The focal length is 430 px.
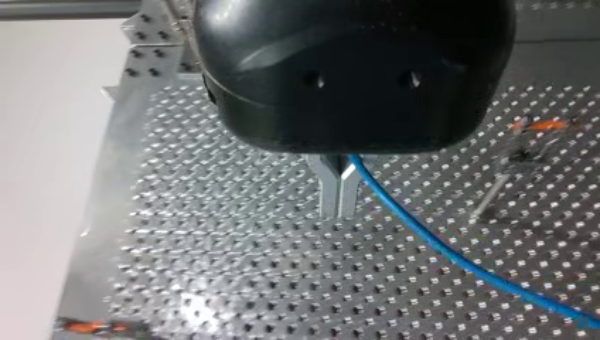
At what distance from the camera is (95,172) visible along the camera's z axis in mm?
488

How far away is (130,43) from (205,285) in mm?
343

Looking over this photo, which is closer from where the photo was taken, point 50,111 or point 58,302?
point 58,302

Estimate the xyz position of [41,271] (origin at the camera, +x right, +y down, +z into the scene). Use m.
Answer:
(-0.276, 0.097, 0.455)

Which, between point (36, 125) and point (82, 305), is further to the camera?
point (36, 125)

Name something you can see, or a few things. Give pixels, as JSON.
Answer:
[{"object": "cable", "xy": [452, 257]}]

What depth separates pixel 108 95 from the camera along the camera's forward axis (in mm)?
555

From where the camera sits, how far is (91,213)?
0.47m

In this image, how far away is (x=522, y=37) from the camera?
0.51 m

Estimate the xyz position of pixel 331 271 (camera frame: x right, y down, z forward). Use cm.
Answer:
(2.7, 8.9, 41.5)

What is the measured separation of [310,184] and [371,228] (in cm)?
7.9

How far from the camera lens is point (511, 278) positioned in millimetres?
397

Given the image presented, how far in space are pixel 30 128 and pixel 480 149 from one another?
53.8 centimetres

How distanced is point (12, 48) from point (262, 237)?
47.8cm

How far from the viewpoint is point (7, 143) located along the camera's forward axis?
535 millimetres

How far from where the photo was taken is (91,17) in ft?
2.13

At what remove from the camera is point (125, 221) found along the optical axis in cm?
46.0

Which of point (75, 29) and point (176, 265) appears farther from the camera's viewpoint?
point (75, 29)
